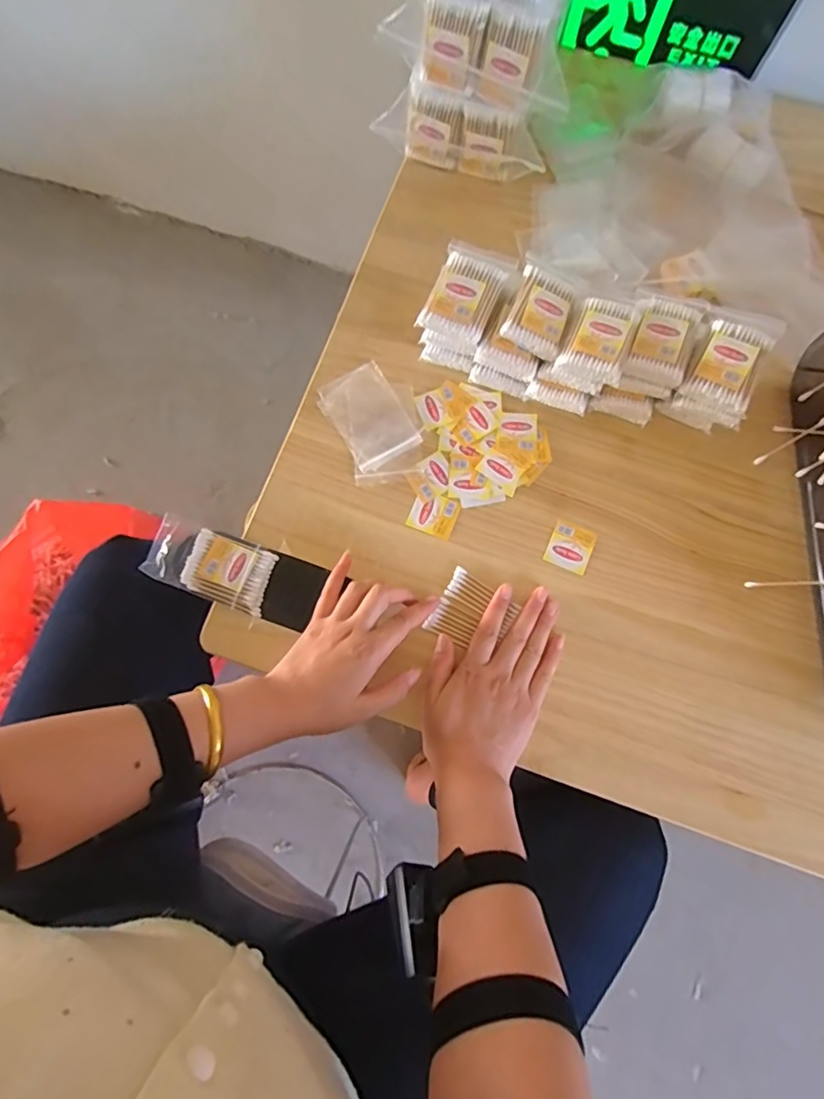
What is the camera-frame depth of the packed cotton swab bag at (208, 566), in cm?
50.9
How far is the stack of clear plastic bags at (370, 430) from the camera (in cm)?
54.1
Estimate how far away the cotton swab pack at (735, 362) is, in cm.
48.5
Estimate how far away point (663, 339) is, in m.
0.482
